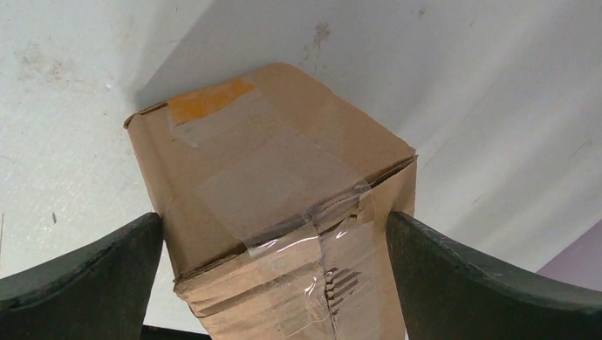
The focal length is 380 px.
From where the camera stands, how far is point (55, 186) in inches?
8.16

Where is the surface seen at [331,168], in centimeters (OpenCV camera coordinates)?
(1.1, 0.0, 14.0)

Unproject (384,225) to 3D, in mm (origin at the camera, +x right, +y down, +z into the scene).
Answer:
(32, 22, 148)

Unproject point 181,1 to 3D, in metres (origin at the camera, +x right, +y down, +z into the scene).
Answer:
(-0.059, -0.083, 0.181)

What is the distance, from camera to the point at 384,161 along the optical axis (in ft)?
0.459

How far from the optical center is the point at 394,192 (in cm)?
14.3

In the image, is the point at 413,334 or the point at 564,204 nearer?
the point at 413,334

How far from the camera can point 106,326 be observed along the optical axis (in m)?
0.096

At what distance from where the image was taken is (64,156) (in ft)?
0.656

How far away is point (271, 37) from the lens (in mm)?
212

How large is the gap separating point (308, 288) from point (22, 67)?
0.541 ft

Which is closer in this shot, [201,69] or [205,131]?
[205,131]

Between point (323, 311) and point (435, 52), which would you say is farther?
point (435, 52)

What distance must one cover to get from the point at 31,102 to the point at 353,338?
0.637 ft

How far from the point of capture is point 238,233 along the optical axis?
124 millimetres

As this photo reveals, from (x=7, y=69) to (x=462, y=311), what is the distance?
20.7 cm

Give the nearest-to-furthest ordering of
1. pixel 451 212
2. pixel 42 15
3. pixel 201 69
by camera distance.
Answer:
pixel 42 15 → pixel 201 69 → pixel 451 212

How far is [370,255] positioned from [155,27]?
0.488 feet

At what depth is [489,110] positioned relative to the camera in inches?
13.10

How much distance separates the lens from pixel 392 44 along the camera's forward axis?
24.9 centimetres

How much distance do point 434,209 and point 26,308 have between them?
376 mm

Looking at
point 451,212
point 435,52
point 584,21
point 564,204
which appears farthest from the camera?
point 564,204

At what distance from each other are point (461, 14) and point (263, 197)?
20.9cm
